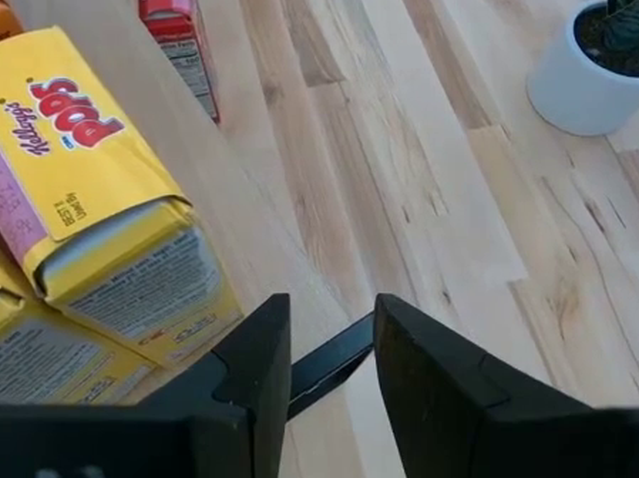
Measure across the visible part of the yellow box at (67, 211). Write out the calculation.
True size: about 3.7 cm
Opposite edges: (10, 248), (154, 156)
Size in the image = sqrt((154 - 10)^2 + (248 - 156)^2) = 171 px
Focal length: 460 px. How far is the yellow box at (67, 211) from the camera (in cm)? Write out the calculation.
Distance = focal length * true size / size in the image = 460 * 3.7 / 171 = 10.0 cm
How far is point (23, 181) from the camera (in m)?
0.100
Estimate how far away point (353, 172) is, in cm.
42.5
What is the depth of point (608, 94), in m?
0.394
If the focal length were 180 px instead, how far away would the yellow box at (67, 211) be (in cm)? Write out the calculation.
Distance = focal length * true size / size in the image = 180 * 3.7 / 171 = 3.9 cm
